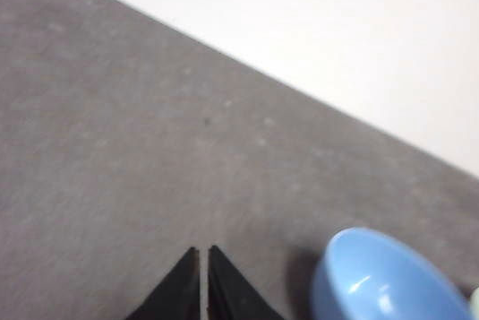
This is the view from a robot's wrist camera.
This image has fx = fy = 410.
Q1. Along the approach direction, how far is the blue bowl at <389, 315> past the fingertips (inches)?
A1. 6.4 in

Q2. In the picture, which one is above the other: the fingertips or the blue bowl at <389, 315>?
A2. The fingertips

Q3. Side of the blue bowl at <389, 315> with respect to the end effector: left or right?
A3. Right

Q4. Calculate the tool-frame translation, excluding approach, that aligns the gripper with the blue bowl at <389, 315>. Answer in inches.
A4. 5.9 in right and 6.4 in down

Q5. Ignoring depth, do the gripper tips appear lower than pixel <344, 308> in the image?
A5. No

